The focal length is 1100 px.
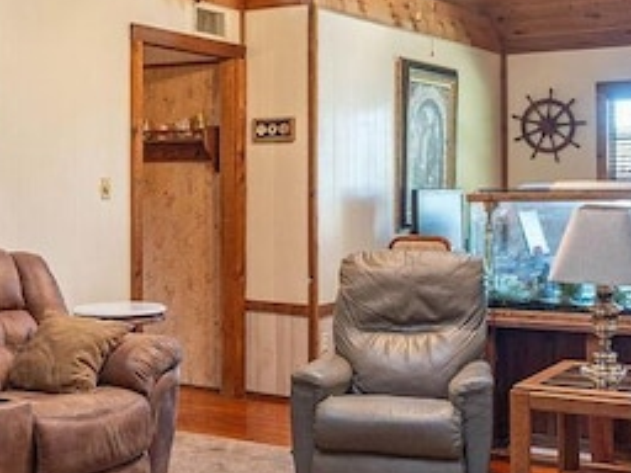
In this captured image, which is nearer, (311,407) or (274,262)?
(311,407)

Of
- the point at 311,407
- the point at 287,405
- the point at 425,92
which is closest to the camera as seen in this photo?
the point at 311,407

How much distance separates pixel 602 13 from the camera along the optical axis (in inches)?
348

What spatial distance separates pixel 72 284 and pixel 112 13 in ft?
4.78

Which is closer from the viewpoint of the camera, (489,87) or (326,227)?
(326,227)

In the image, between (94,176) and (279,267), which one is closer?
(94,176)

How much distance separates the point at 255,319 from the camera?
6.88 meters

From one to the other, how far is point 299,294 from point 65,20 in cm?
225

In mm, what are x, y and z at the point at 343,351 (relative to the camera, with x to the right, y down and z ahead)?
(125, 517, 5104)

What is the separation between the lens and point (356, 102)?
7.20 metres

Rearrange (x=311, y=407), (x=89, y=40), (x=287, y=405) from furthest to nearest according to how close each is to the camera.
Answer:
(x=287, y=405) → (x=89, y=40) → (x=311, y=407)

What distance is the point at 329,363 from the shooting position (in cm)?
491

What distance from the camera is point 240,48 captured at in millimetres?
6824

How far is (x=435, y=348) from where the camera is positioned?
16.5 feet

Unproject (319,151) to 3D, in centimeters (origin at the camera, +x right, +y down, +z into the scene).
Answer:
(2, -52, 672)

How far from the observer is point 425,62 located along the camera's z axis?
815 cm

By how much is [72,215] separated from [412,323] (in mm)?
1829

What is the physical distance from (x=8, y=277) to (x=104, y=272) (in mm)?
1039

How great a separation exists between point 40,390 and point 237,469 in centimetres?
122

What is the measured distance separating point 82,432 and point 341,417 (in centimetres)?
106

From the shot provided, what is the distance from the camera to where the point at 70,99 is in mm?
5545

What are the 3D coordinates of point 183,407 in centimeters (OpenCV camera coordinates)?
(-80, 102, 668)

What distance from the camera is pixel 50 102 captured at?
17.8ft
